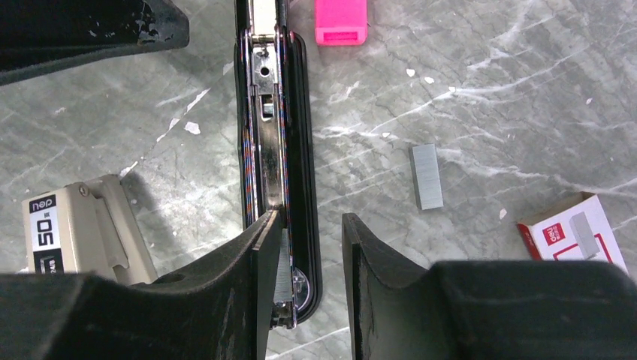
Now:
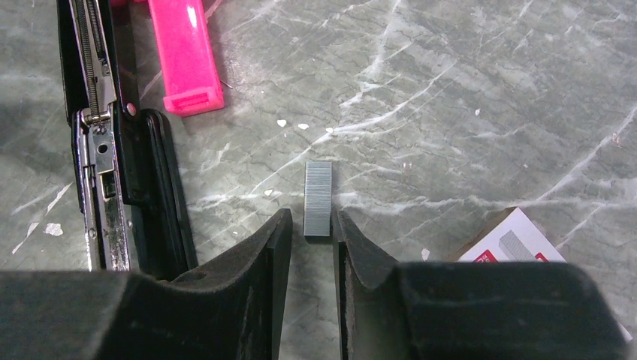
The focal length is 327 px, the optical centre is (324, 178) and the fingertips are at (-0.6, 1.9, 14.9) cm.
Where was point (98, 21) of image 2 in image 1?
out of view
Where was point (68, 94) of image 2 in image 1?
[237, 10]
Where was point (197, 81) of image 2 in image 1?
[349, 17]
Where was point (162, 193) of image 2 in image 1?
[299, 118]
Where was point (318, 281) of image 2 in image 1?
[411, 216]
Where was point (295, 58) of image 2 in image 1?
[437, 8]
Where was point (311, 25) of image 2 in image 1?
out of view
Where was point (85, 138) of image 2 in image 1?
[249, 57]
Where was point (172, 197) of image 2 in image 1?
[305, 122]
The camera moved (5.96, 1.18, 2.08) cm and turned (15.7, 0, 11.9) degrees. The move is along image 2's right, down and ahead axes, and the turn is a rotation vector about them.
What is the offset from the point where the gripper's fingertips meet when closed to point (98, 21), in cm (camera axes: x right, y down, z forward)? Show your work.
In image 1: out of view, so can't triangulate
Estimated depth ≈ 14.8 cm
Right of the camera ≈ -10.4 cm
Down from the camera ≈ -7.2 cm
Offset = (right, down, depth) - fingertips = (-10.4, -7.2, 14.8) - (-0.6, 1.9, 14.9) = (-9.8, -9.1, -0.1) cm
Would the fingertips close on that exact spot? no
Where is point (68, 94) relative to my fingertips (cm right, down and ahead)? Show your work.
In image 1: (237, 10)
Lens distortion: small
Without the rotation = (237, 10) rotated by (-15.7, 0, -11.9) degrees = (223, 130)
Disparity in x = 223 - 68 = 155 px
Pixels from centre = 223 - 324 = -101 px
Depth = (focal length × move right - pixels from centre × move ahead) / disparity = (327 × 5.96 - (-101) × 2.08) / 155 = (1948.92 - (-210.08)) / 155 = 2159 / 155 = 13.9 cm
Right of the camera = (x - centre x) × depth / focal length = (68 - 324) × 13.9 / 327 = -10.9 cm
Down from the camera = (y - centre y) × depth / focal length = (94 - 178) × 13.9 / 327 = -3.6 cm
Offset = (right, down, depth) - fingertips = (-10.9, -3.6, 13.9) - (-0.6, 1.9, 14.9) = (-10.3, -5.5, -1.0) cm
Would the fingertips close on that exact spot? no
